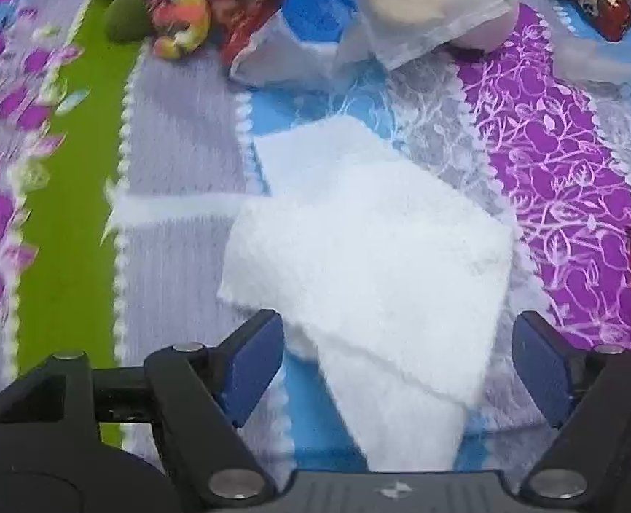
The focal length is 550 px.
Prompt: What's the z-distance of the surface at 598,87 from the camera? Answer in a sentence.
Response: Its depth is about 0.290 m.

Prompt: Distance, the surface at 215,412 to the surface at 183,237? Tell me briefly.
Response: ~0.151 m

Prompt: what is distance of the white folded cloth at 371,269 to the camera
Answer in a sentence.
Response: It's roughly 0.219 m from the lens.

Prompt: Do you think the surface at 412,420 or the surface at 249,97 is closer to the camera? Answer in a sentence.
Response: The surface at 412,420 is closest.

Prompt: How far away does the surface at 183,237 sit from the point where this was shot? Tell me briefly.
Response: About 0.225 m from the camera.

